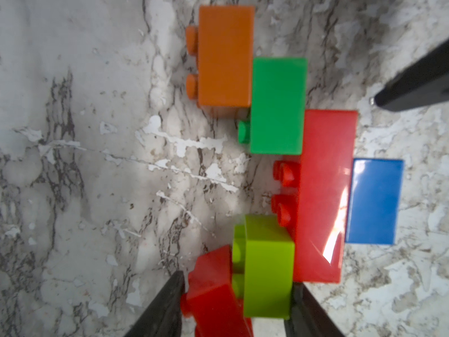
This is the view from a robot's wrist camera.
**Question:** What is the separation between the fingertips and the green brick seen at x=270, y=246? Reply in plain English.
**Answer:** 3.7 centimetres.

